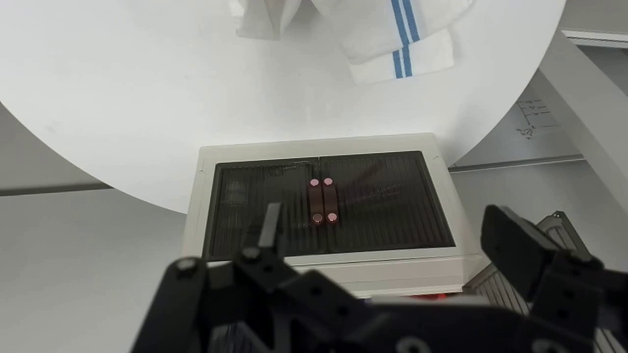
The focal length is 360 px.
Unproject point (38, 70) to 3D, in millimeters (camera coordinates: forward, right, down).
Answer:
(580, -447, -173)

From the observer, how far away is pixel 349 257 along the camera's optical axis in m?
0.55

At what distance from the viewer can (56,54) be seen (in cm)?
56.0

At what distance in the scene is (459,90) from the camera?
656 millimetres

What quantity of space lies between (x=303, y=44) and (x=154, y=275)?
0.71 metres

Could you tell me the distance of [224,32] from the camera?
54.2cm

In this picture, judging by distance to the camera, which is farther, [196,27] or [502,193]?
[502,193]

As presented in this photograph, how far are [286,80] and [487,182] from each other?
0.69m

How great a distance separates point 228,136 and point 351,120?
242 millimetres

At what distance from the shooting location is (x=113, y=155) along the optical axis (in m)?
0.74

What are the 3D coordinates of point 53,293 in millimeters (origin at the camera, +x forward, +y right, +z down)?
(902, -657, 289)

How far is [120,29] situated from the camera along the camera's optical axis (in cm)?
53.1

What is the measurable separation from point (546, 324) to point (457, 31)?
57.4 centimetres

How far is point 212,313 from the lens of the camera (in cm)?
11.0

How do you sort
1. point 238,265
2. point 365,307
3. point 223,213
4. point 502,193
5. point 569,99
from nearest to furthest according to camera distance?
1. point 365,307
2. point 238,265
3. point 223,213
4. point 569,99
5. point 502,193

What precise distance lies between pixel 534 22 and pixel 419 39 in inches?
8.32

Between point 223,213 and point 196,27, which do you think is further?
point 223,213

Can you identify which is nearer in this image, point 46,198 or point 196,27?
point 196,27

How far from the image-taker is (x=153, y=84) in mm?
607

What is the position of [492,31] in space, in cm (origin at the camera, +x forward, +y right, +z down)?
(56.8, 27.8, -23.2)

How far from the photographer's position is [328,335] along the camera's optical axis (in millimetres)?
82

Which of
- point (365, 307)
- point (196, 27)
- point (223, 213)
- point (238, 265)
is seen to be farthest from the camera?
point (223, 213)

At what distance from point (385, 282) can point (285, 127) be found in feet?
1.12
